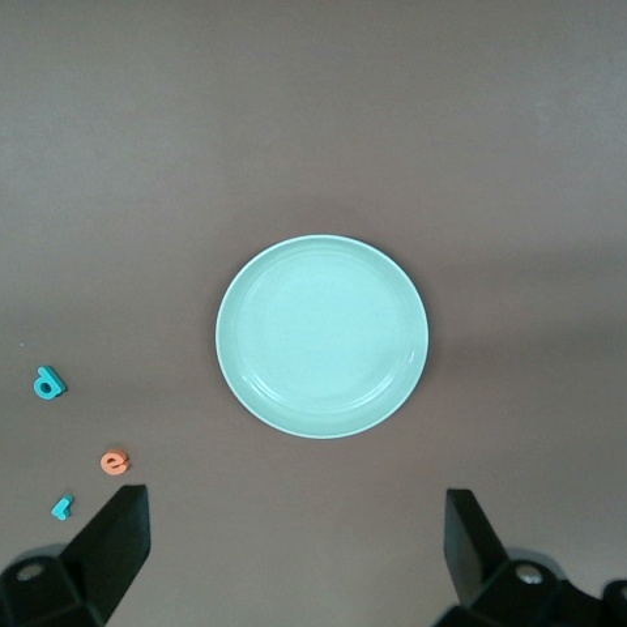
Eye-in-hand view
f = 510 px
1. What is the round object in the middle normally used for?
It is normally used for serving or holding food.
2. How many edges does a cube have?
A cube has twelve edges.
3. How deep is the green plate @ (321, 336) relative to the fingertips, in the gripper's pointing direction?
Approximately 33.1 cm
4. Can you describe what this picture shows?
A pale turquoise plate sits on a plain grey-brown surface, with three small blue and orange pieces, at least some shaped like letters, to the left and two black gripper fingers at the bottom.
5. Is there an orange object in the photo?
Yes, there is a small orange object on the left side.
